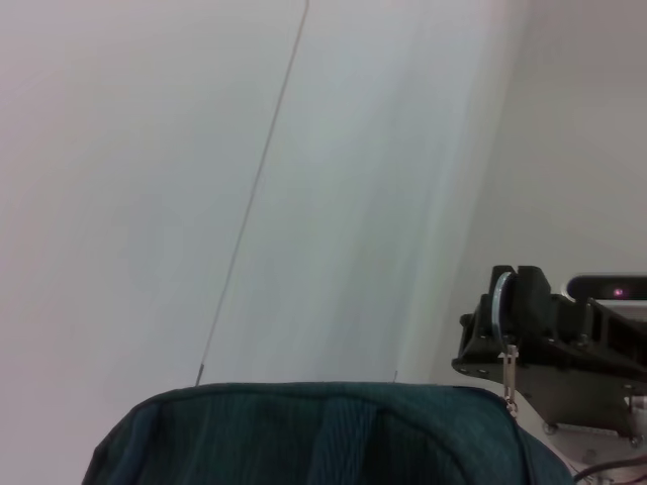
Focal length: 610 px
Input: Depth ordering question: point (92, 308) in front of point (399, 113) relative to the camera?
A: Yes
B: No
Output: A
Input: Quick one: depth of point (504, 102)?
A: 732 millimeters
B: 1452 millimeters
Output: B
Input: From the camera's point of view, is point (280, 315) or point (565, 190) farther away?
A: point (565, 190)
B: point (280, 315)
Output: A
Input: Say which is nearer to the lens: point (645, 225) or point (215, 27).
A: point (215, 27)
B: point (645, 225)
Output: A
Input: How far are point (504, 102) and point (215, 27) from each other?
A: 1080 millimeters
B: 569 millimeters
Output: A
